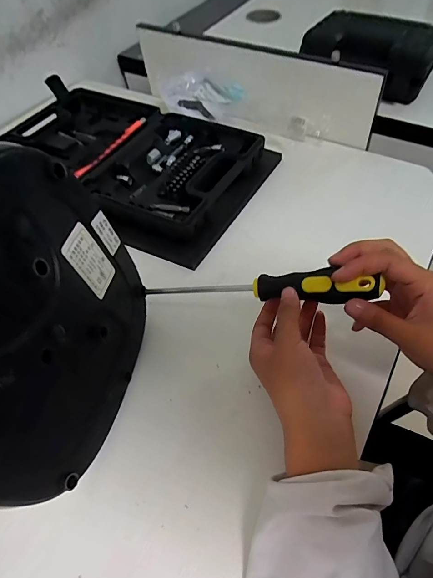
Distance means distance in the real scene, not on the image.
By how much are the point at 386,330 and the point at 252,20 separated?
0.87 m

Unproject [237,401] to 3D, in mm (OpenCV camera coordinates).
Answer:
(19, 105, 300)

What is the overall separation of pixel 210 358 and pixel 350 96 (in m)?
0.42

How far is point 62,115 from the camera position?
0.61 m

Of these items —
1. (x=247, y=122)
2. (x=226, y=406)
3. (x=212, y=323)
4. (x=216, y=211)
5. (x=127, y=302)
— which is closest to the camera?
(x=226, y=406)

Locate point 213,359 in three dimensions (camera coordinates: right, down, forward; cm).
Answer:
(-0.3, 7.2, 33.2)

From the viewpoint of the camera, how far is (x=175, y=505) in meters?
0.25

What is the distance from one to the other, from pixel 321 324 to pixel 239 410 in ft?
0.36

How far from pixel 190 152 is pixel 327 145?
0.694 feet

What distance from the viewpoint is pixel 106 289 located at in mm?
299

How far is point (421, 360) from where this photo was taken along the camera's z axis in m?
0.24

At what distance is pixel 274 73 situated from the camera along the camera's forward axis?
21.34 inches

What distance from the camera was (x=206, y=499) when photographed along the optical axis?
0.25 meters

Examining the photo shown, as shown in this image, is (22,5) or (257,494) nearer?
(257,494)

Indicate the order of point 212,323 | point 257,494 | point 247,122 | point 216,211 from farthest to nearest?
point 247,122, point 216,211, point 212,323, point 257,494

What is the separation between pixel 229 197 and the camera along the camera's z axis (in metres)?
0.47

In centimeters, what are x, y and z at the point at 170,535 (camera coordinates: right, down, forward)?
(-3.7, 18.9, 23.3)

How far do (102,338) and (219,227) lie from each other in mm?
219

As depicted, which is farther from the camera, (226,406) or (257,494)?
(226,406)

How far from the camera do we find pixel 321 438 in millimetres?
202

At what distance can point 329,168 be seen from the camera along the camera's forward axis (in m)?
0.58

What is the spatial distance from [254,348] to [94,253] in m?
0.15

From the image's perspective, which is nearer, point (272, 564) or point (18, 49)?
point (272, 564)
